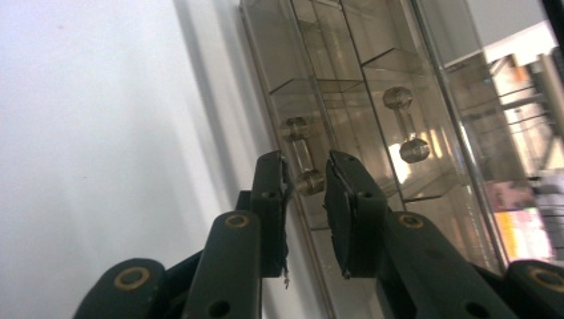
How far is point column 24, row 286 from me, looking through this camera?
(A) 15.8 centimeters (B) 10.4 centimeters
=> B
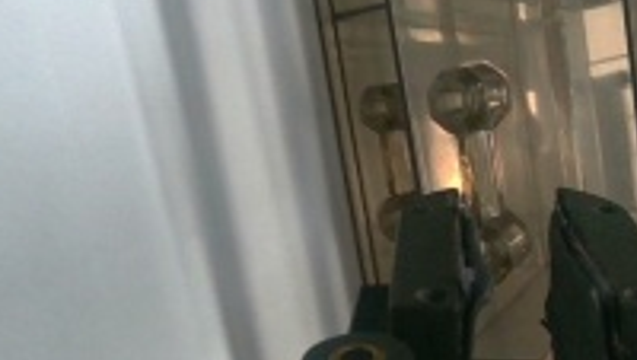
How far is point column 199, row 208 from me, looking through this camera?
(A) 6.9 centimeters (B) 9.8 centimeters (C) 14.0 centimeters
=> C
